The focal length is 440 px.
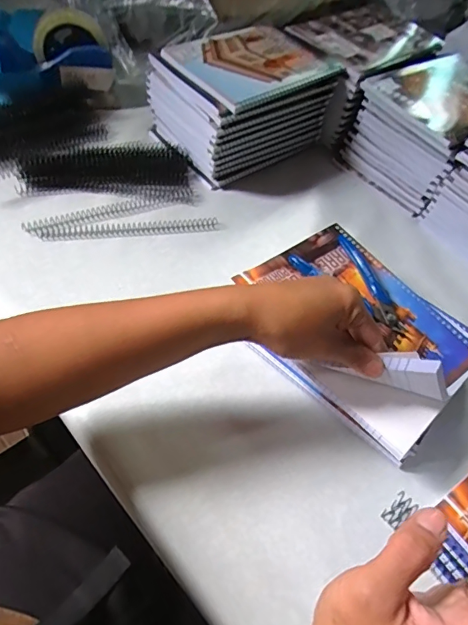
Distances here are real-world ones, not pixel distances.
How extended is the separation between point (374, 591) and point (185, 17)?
75.9 cm

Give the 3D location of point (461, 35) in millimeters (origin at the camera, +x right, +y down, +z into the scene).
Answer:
(385, -468, 745)

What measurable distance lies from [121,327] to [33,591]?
0.288 metres

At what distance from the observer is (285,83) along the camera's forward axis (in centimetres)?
55.2

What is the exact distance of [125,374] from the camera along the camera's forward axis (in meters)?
0.308

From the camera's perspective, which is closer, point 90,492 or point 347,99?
point 90,492

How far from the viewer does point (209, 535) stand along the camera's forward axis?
0.348 m

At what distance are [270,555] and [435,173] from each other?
482mm

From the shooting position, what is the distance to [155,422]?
15.72 inches

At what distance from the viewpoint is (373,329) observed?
0.329 metres

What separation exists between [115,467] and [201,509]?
8.0 cm

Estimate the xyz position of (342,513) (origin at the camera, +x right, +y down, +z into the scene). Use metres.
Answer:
(0.091, 0.168, 0.368)

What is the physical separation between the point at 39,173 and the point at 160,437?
37.2 cm

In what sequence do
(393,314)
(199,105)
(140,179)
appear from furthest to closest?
(140,179) > (199,105) > (393,314)

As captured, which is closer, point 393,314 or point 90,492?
point 393,314

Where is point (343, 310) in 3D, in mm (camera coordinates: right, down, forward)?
(78, -1, 312)

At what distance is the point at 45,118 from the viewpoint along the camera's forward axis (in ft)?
2.032

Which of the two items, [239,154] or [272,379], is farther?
[239,154]

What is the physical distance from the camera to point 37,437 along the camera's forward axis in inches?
37.99

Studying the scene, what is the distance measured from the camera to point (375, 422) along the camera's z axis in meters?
0.357

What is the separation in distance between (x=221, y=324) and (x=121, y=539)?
29.1 centimetres

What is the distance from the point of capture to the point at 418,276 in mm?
546

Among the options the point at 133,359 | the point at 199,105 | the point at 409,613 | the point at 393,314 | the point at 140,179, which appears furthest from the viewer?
the point at 140,179
